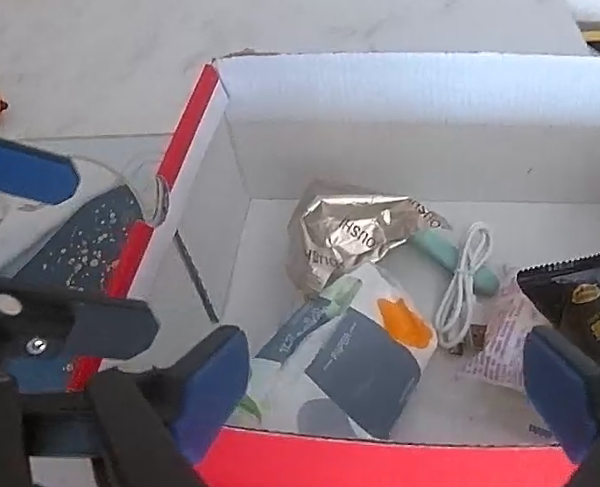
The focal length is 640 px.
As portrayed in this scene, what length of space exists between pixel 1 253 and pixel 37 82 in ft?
0.707

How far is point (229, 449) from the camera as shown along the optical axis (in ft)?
0.744

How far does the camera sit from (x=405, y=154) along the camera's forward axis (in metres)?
0.377

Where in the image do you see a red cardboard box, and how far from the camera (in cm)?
(474, 460), 19.6 cm

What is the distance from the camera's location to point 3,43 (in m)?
0.648

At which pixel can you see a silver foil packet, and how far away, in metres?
(356, 232), 0.337 metres

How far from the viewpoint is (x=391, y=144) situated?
1.228ft

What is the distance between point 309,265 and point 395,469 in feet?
0.419

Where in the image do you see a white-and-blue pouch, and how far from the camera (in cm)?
[356,359], 28.7 cm

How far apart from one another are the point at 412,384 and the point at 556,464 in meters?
0.109

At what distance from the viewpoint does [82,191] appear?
46.6 centimetres

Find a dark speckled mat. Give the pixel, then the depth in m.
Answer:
(80, 241), 0.434 m

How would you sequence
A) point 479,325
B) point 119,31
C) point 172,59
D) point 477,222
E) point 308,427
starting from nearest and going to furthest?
point 308,427
point 479,325
point 477,222
point 172,59
point 119,31

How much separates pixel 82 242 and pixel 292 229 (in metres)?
0.164

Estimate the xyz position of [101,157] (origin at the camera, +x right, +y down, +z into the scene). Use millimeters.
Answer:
(-155, -64, 488)

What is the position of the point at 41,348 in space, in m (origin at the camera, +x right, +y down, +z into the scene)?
(-0.059, 0.024, 0.139)

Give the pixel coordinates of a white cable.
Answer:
(465, 285)

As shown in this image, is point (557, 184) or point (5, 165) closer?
point (5, 165)

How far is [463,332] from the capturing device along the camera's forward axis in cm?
32.3

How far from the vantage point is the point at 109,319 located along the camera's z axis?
15.8 cm

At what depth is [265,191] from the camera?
0.420 m

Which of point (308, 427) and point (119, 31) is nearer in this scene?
point (308, 427)
